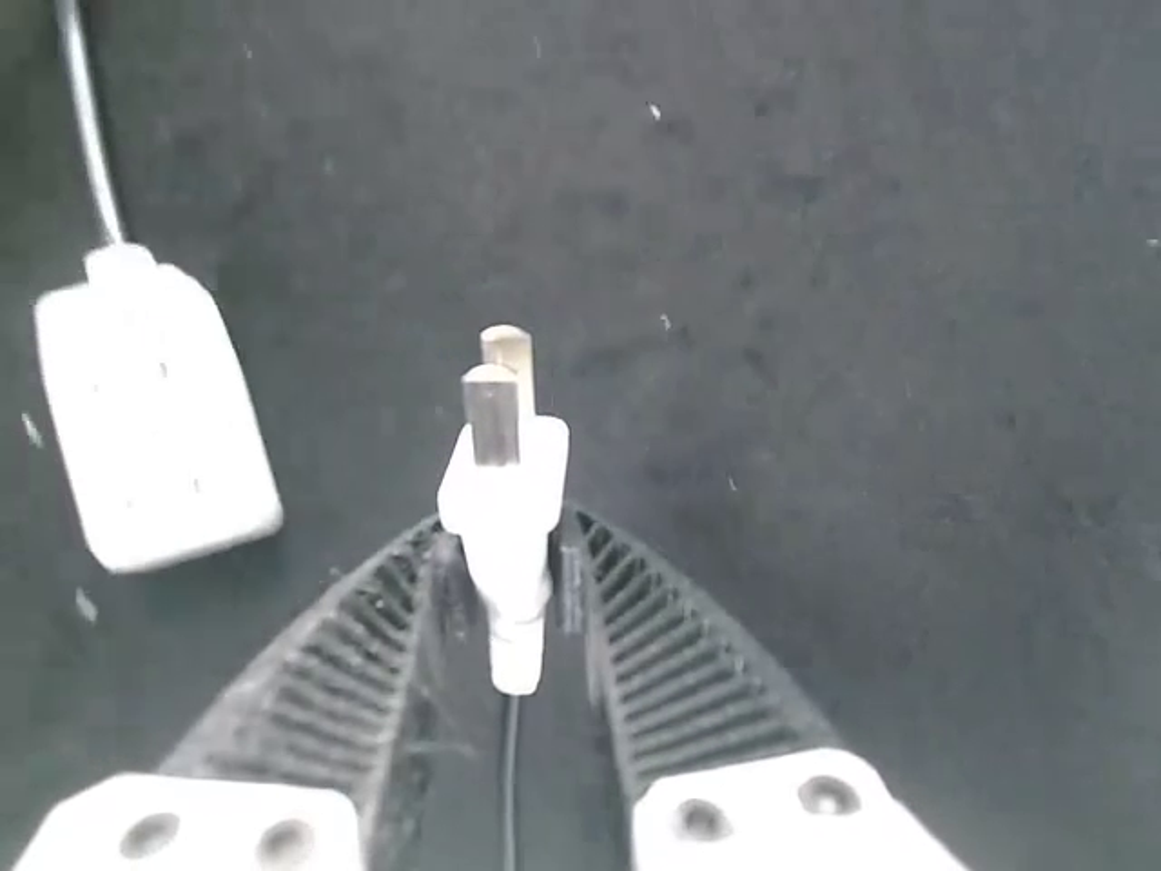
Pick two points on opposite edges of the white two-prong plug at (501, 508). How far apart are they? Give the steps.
Physical span ≈ 1.7 cm
Edges: (438, 501), (559, 516)
Span in the image = √((559 − 438)² + (516 − 501)²) = 122 px
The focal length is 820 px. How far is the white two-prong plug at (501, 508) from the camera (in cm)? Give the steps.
Distance = focal length × physical span / span in the image = 820 × 1.7 / 122 = 11.4 cm
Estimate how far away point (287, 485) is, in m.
0.170
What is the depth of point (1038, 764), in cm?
17.8
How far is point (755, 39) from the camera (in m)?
0.188
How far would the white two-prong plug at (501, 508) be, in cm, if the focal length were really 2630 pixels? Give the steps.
Distance = focal length × physical span / span in the image = 2630 × 1.7 / 122 = 36.6 cm
